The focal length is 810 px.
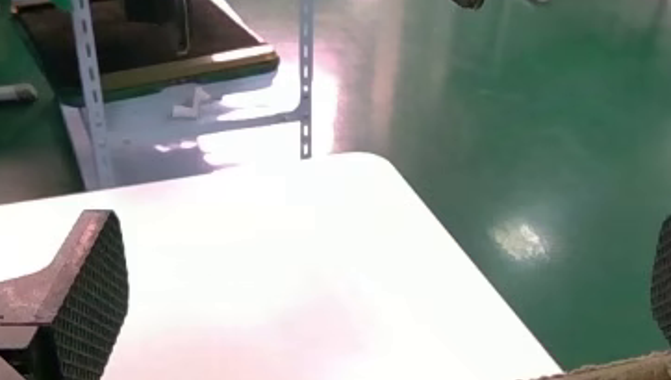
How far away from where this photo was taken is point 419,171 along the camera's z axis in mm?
2298

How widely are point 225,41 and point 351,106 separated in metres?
0.698

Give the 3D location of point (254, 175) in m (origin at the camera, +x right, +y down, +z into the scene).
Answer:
(-0.110, -0.020, 1.107)

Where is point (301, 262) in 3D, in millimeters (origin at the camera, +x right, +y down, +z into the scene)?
(-41, 86, 962)

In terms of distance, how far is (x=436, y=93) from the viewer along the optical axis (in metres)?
2.703

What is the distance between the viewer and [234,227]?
3.326ft

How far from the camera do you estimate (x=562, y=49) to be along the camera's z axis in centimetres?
304.5

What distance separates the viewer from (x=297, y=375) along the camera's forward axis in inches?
32.05

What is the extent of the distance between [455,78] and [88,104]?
1.524m

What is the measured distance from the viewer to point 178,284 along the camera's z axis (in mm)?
923

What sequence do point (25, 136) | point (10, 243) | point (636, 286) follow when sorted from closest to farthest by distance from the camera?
point (10, 243) < point (636, 286) < point (25, 136)

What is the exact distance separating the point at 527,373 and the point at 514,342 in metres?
0.047

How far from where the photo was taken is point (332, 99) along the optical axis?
8.612 ft

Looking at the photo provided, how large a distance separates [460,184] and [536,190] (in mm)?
212

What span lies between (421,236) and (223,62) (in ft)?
3.314

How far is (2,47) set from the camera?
2727 mm

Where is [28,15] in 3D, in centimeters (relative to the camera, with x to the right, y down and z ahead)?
(-76.6, -43.5, 201.0)

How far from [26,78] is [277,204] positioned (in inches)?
70.17

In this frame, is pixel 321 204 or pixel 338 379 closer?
pixel 338 379

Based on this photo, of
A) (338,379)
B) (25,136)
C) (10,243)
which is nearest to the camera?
(338,379)

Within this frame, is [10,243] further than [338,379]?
Yes

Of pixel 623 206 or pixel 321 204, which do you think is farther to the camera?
pixel 623 206

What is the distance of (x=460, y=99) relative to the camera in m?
2.679
